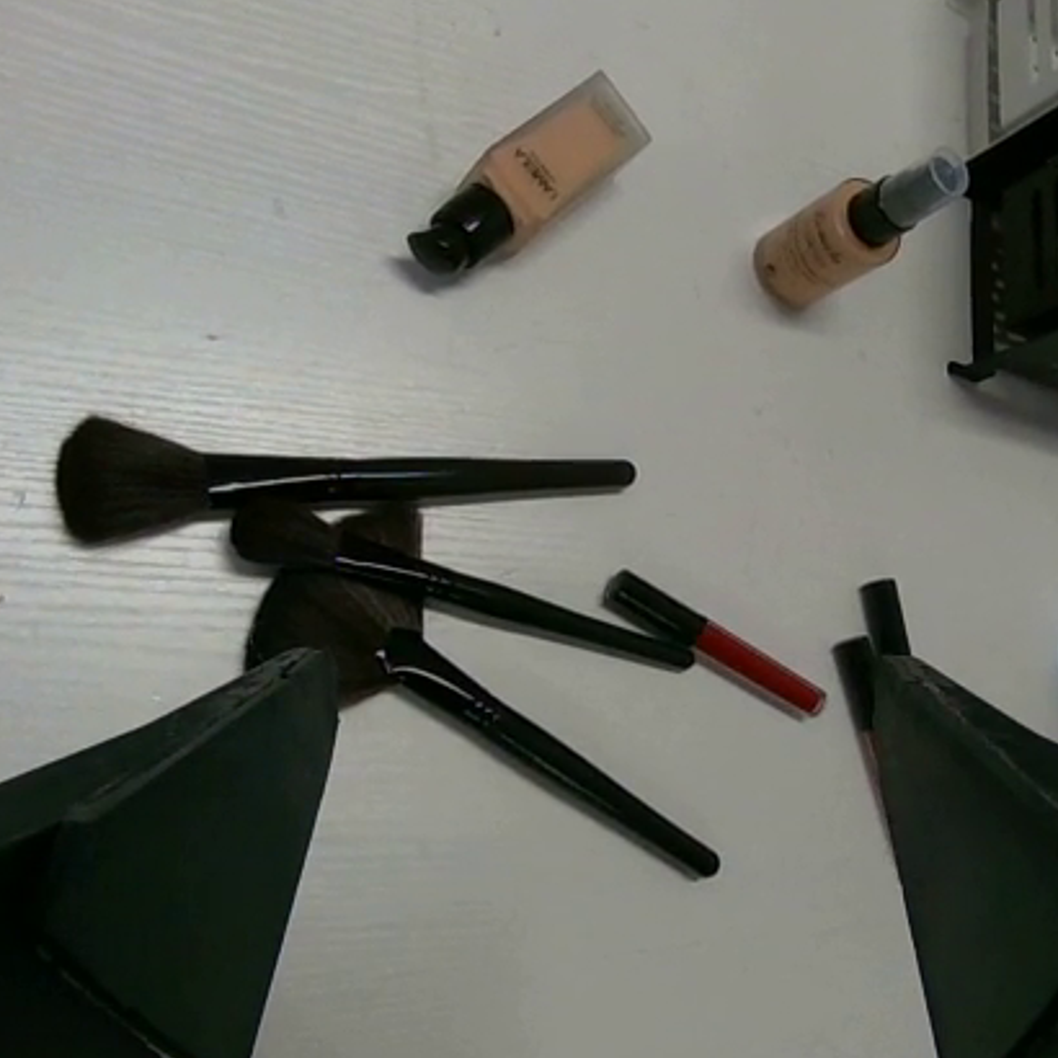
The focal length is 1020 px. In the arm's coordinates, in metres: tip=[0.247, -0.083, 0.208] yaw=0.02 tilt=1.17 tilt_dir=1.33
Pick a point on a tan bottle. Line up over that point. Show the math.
Tan bottle: at (589, 132)
Where the gripper would land: (288, 729)
Error right in the picture ≈ 0.078 m
Error up in the picture ≈ 0.213 m
Picture right, in the arm's axes = (cos(yaw), sin(yaw)) = (cos(0.02), sin(0.02)) = (1.000, 0.020)
Picture up, in the arm's axes = (-sin(yaw), cos(yaw)) = (-0.020, 1.000)
Move = error right × picture right + error up × picture up = 0.078 × (1.000, 0.020) + 0.213 × (-0.020, 1.000) = (0.074, 0.215) m
Target = tip + move = (0.247, -0.083) + (0.074, 0.215) = (0.321, 0.132) m
Length of the move = √(0.074² + 0.215²) = 0.227 m
Lined up before moving (within 0.02 m)? 0.227 ≥ 0.02, so no
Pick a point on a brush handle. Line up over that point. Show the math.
Brush handle: at (411, 661)
Where the gripper would land: (288, 729)
Error right in the picture ≈ 0.034 m
Error up in the picture ≈ 0.022 m
Picture right, in the arm's axes = (cos(yaw), sin(yaw)) = (cos(0.02), sin(0.02)) = (1.000, 0.020)
Picture up, in the arm's axes = (-sin(yaw), cos(yaw)) = (-0.020, 1.000)
Move = error right × picture right + error up × picture up = 0.034 × (1.000, 0.020) + 0.022 × (-0.020, 1.000) = (0.034, 0.023) m
Target = tip + move = (0.247, -0.083) + (0.034, 0.023) = (0.281, -0.060) m
Length of the move = √(0.034² + 0.023²) = 0.041 m
Lined up before moving (within 0.02 m)? 0.041 ≥ 0.02, so no
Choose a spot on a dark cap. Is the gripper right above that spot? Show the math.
Dark cap: at (476, 223)
Where the gripper would land: (288, 729)
Error right in the picture ≈ 0.041 m
Error up in the picture ≈ 0.170 m
Picture right, in the arm's axes = (cos(yaw), sin(yaw)) = (cos(0.02), sin(0.02)) = (1.000, 0.020)
Picture up, in the arm's axes = (-sin(yaw), cos(yaw)) = (-0.020, 1.000)
Move = error right × picture right + error up × picture up = 0.041 × (1.000, 0.020) + 0.170 × (-0.020, 1.000) = (0.038, 0.171) m
Target = tip + move = (0.247, -0.083) + (0.038, 0.171) = (0.285, 0.088) m
Length of the move = √(0.038² + 0.171²) = 0.175 m
Lined up (within 0.02 m)? 0.175 ≥ 0.02, so no
